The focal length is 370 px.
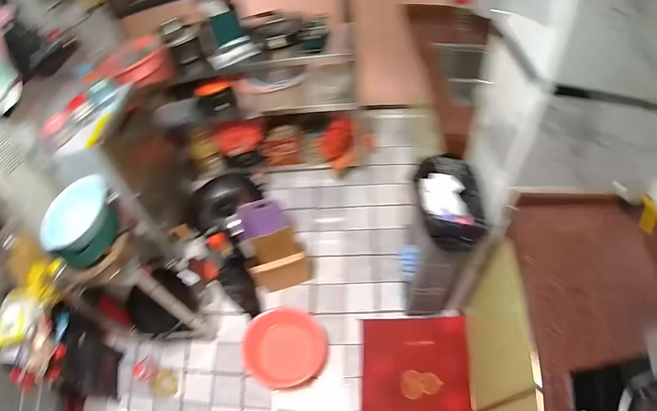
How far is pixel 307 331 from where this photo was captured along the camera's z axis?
137.1cm

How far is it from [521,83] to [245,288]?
1.28 m

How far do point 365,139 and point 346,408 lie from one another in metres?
1.28

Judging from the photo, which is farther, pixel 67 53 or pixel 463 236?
pixel 67 53

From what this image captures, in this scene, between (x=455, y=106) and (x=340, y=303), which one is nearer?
(x=455, y=106)

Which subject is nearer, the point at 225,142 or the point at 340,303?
the point at 340,303

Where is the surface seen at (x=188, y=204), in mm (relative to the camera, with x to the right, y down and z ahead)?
(-763, -17, 1922)

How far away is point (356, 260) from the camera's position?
1765 millimetres

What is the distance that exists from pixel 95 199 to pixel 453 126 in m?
1.23

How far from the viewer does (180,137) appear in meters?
1.80

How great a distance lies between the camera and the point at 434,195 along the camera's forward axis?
1.11m

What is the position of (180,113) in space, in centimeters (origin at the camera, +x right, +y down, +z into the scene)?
(-74.3, -47.7, 172.9)

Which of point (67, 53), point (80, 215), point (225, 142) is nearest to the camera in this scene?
point (80, 215)

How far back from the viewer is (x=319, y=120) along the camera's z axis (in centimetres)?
181.1

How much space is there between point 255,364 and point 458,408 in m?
0.83

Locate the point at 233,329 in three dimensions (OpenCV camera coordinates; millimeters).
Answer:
(-422, 543, 1529)

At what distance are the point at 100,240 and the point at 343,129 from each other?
1.24 m

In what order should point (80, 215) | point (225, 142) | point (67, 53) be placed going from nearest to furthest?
1. point (80, 215)
2. point (67, 53)
3. point (225, 142)

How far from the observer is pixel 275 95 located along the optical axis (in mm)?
1754

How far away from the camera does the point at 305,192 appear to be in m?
1.88

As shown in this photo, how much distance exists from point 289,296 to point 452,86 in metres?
1.11

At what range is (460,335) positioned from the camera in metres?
1.38

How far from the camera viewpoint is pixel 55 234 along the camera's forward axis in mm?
903
